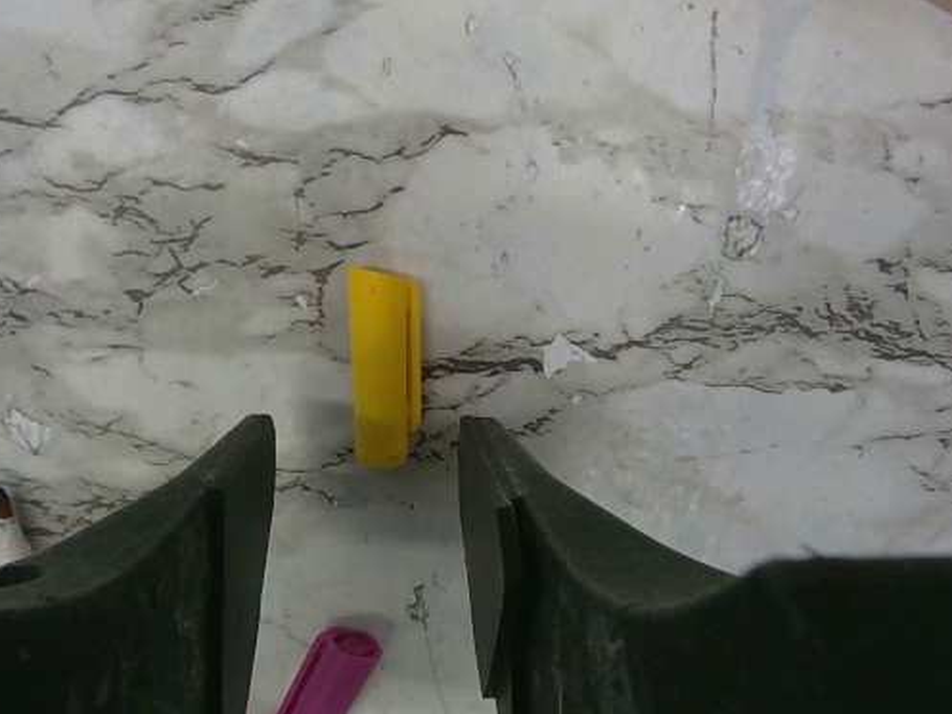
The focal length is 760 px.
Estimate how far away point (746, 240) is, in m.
0.15
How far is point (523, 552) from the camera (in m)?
0.08
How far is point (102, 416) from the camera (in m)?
0.17
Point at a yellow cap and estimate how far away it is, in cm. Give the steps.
Location: (385, 362)
Edges: (384, 271), (392, 468)
Span in the image = √((392 − 384)² + (468 − 271)²) = 197 px
True span ≈ 4.2 cm
Depth = focal length × true span ÷ span in the image = 760 × 4.2 ÷ 197 = 16.2 cm
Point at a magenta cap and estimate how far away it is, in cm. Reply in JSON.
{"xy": [322, 703], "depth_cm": 16.8}
